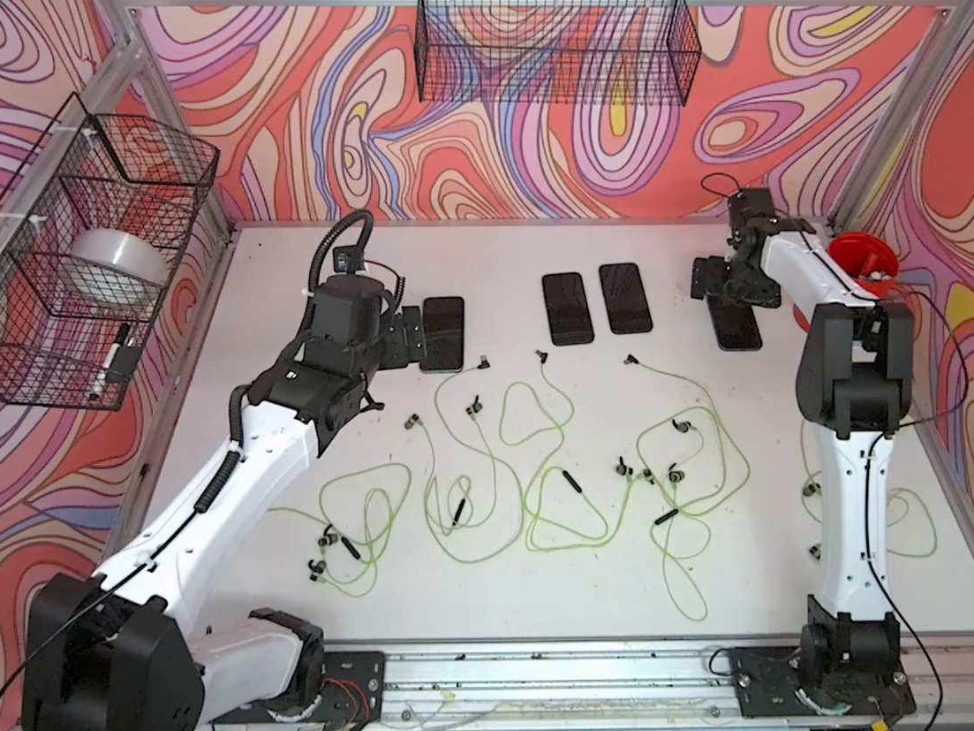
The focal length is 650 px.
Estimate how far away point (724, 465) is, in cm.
92.2
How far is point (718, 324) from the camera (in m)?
1.064
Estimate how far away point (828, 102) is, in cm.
107.8
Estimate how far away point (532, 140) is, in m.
1.138
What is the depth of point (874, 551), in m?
0.657
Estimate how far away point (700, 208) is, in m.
1.248
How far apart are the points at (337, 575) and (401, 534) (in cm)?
9.3
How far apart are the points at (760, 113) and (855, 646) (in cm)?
79.6
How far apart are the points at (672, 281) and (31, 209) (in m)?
0.925
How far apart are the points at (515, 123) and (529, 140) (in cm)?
4.8
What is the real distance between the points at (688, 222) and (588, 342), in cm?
35.7
